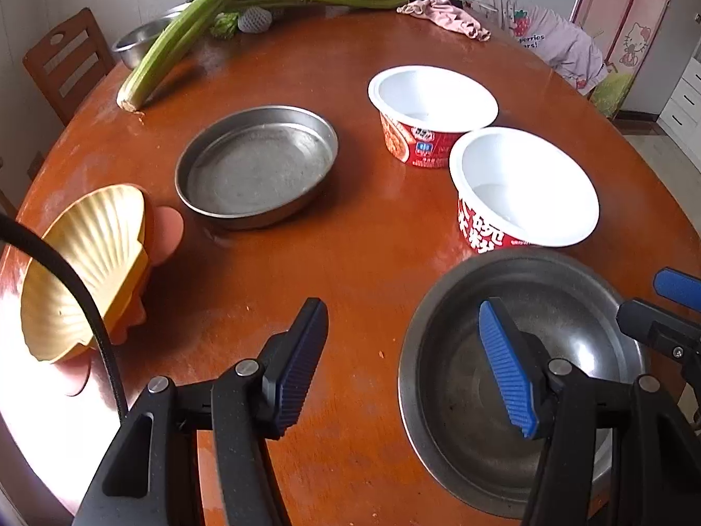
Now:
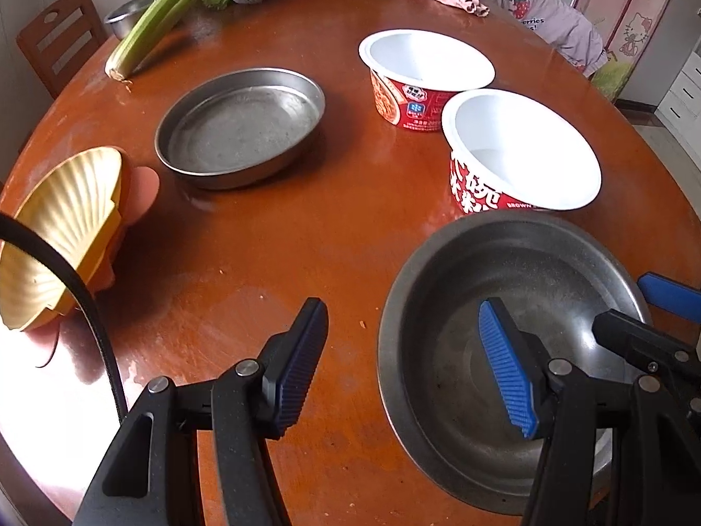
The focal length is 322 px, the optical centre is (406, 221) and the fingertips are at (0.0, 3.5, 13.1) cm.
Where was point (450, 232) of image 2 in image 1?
[460, 271]
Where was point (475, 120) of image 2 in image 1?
[480, 159]
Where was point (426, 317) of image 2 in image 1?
[440, 347]
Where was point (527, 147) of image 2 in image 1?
[529, 181]
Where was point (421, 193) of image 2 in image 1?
[432, 230]
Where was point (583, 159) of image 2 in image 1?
[581, 194]
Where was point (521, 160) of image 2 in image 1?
[525, 196]
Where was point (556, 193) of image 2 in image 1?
[556, 227]
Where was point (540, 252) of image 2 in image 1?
[542, 284]
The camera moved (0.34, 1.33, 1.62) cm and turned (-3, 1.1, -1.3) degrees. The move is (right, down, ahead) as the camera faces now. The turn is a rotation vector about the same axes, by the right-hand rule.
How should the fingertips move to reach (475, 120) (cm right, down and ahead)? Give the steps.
In image 1: (480, 159)
Lens distortion: too large to triangulate
Depth: about 21.4 cm
Right of the camera: about 4.8 cm
Down from the camera: about -7.1 cm
Offset = (right, down, depth) - fingertips = (4.8, -7.1, 21.4) - (0.0, 3.5, 13.1) = (4.8, -10.6, 8.3) cm
Between the fingers? no
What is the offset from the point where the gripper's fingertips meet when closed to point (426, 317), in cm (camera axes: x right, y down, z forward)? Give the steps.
In image 1: (440, 347)
Lens distortion: too large to triangulate
Depth: about 14.6 cm
Right of the camera: about 1.0 cm
Down from the camera: about 4.5 cm
Offset = (right, down, depth) - fingertips = (1.0, 4.5, 14.6) - (0.0, 3.5, 13.1) = (1.0, 1.0, 1.5) cm
Between the fingers? maybe
